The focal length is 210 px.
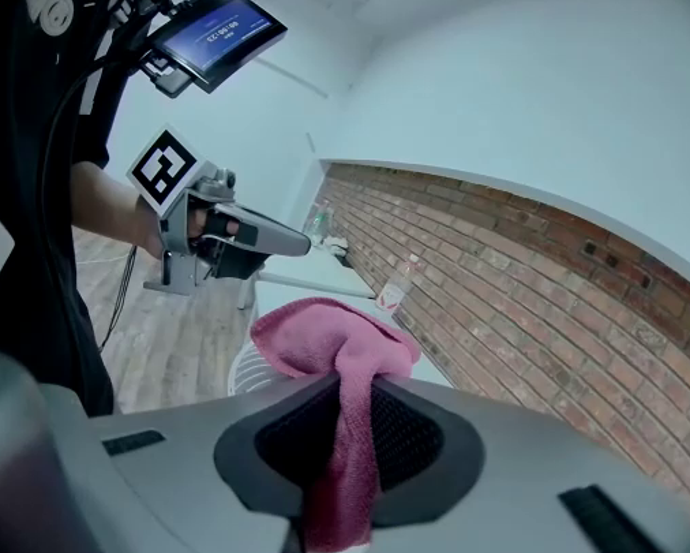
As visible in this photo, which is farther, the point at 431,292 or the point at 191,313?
the point at 191,313

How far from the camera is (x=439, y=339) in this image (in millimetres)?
734

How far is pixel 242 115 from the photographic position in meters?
1.663

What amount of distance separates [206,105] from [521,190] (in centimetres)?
262.5

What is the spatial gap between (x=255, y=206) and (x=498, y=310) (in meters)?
2.407

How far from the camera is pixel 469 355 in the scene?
0.621m

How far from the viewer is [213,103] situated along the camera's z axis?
58.99 inches

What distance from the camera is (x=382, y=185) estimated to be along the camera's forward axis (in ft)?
4.146

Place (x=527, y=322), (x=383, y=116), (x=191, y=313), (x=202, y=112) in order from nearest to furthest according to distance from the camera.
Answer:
(x=527, y=322) < (x=383, y=116) < (x=191, y=313) < (x=202, y=112)

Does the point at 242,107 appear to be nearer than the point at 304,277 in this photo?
No

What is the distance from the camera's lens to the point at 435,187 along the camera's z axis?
89.7cm

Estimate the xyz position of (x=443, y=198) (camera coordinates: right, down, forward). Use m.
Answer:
(0.451, -0.357, 0.848)

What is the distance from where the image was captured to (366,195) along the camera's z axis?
139.7cm

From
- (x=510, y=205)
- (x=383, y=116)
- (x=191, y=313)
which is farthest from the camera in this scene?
(x=191, y=313)

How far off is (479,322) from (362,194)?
1.177 metres

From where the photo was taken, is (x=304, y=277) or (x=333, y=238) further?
(x=333, y=238)

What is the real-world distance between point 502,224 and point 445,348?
50.5 cm

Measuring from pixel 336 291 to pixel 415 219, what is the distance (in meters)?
0.532

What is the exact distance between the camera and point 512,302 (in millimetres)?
545

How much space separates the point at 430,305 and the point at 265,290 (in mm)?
647

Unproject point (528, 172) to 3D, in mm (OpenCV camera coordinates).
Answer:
(544, -309, 445)

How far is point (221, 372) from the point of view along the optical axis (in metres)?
1.059

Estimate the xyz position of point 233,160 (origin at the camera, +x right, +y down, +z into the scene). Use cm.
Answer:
(-118.9, -122.9, 186.9)
